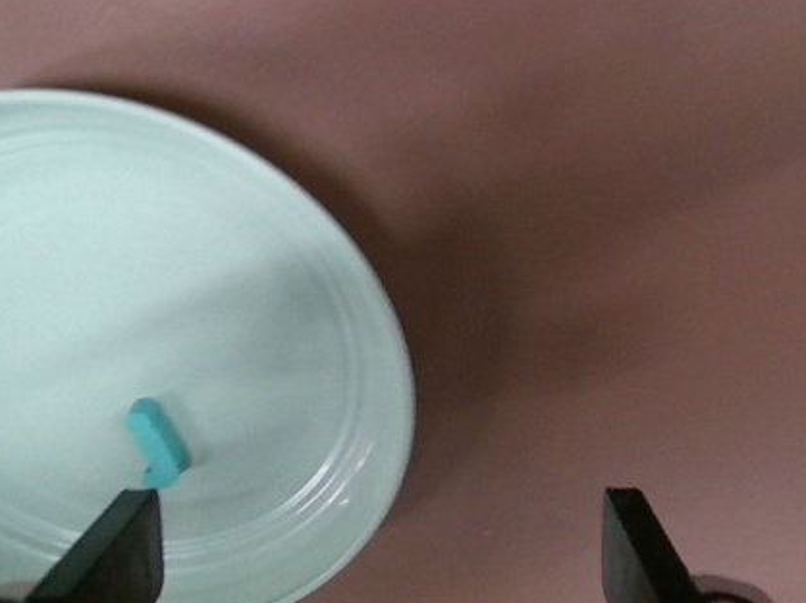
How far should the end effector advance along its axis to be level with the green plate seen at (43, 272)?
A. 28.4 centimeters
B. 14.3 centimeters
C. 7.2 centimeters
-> C
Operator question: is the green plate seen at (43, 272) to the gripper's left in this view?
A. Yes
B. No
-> A
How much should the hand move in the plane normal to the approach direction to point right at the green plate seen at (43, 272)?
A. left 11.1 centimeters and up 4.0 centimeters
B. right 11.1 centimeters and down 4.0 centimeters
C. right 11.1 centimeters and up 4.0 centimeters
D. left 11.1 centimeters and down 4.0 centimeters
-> A
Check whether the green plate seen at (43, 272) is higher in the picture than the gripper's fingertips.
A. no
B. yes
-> B
